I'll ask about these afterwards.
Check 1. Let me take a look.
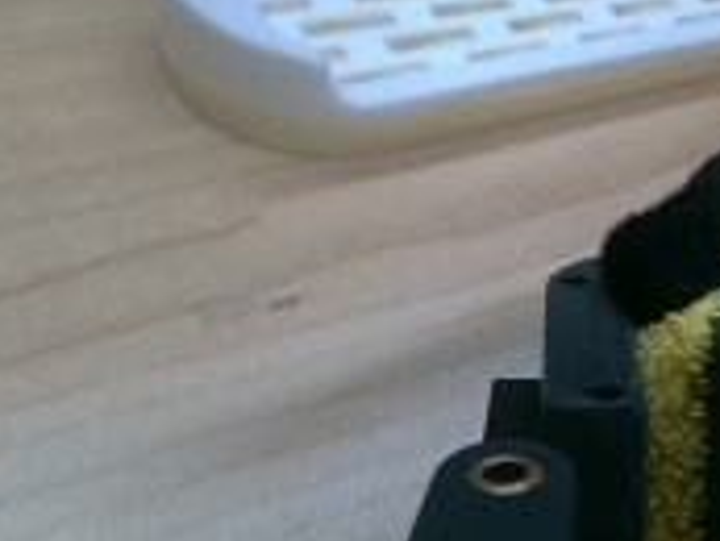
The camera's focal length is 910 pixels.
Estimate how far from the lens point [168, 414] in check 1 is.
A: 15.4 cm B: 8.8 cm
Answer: A
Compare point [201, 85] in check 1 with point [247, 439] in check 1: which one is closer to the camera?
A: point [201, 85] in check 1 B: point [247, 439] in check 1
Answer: B
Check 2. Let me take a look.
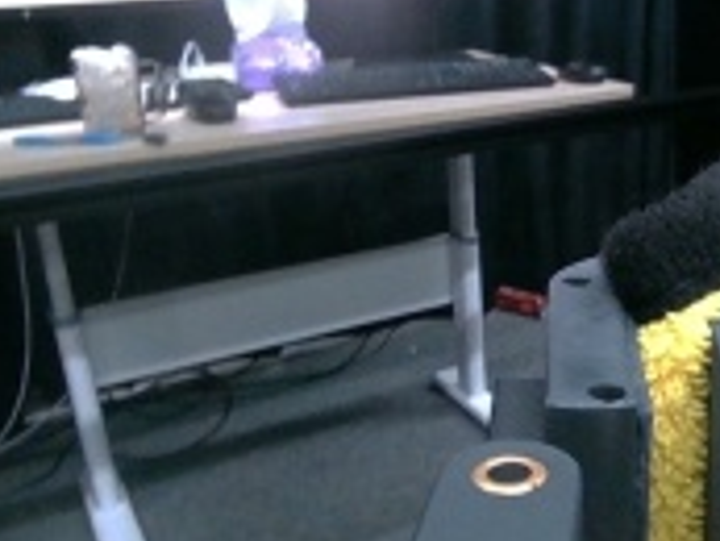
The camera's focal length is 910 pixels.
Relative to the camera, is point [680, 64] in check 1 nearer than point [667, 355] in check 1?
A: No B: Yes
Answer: A
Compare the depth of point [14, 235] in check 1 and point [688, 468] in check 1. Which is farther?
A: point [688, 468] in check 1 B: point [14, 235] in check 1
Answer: B
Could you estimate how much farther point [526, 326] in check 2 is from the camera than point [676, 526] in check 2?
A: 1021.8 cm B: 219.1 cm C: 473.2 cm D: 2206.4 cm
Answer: B
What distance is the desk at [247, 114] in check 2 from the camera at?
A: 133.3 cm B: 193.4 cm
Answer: A
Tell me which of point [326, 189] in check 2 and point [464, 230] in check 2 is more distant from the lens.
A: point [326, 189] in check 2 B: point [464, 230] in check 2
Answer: A
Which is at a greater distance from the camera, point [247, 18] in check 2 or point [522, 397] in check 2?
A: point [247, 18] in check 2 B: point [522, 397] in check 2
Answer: A
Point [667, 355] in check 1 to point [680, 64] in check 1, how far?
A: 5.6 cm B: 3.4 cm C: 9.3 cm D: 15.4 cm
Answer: D
